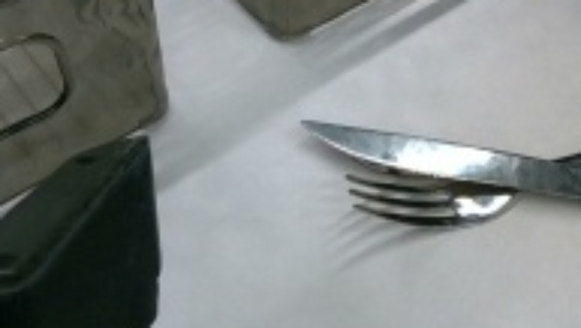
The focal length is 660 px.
Point to the fork. Answer "None" if you can't see it.
x=419, y=203
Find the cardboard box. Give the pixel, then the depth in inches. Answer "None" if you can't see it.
None
Compare the depth of the spot at x=82, y=305 and the spot at x=302, y=227; which is closer to the camera?
spot at x=82, y=305
For this image, determine the depth of the knife at pixel x=465, y=164. Give it in inches. Answer "None" if you can't see it.
8.7
